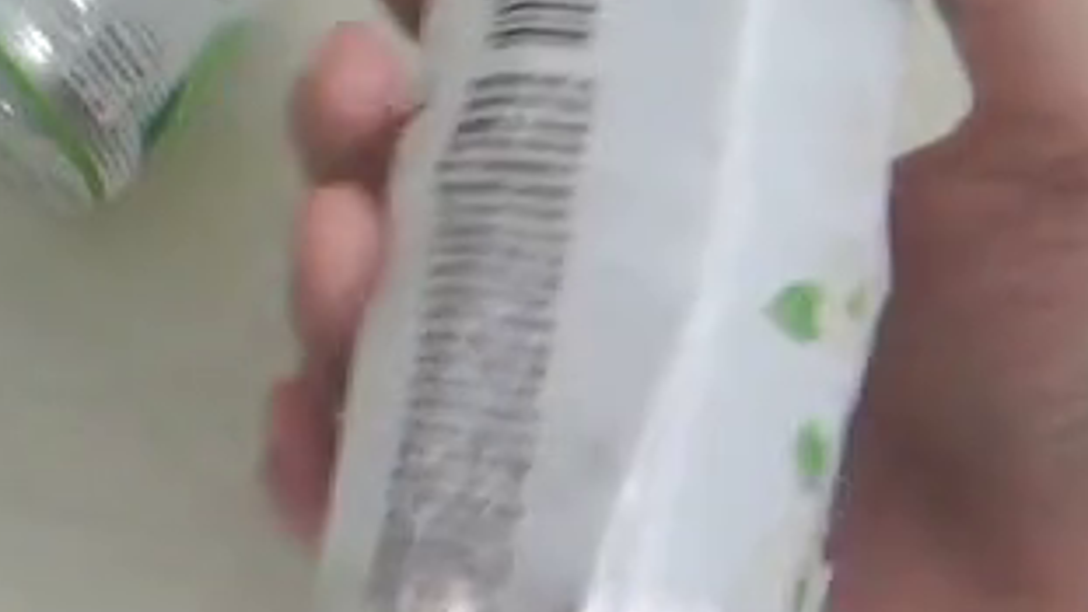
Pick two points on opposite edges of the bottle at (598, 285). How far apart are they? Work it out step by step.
Real size ~ 5.4 cm
Edge pixels: (388, 253), (872, 328)
Size in pixels = sqrt((872 - 388)**2 + (328 - 253)**2) = 490 px
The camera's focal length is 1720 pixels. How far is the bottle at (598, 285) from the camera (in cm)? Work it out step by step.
Distance = focal length * real size / size in pixels = 1720 * 5.4 / 490 = 19.0 cm
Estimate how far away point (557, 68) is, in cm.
18.7
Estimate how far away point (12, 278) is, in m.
0.35
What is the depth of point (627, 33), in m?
0.18
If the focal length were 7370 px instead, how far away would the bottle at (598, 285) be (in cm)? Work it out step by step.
Distance = focal length * real size / size in pixels = 7370 * 5.4 / 490 = 81.2 cm
